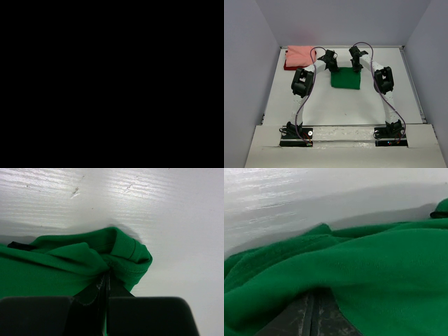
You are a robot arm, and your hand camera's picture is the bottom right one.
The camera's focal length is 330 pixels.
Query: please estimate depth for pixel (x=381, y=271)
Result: 13.8 cm.
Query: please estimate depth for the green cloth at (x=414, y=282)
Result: I'd say 15.3 cm.
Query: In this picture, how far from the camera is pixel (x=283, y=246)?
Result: It's roughly 14.0 cm from the lens.
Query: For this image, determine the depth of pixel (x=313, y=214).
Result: Approximately 14.9 cm.
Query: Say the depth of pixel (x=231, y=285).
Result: Around 13.1 cm.
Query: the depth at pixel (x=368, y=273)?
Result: Estimated at 13.5 cm.
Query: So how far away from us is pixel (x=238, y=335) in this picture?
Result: It's about 11.5 cm away.
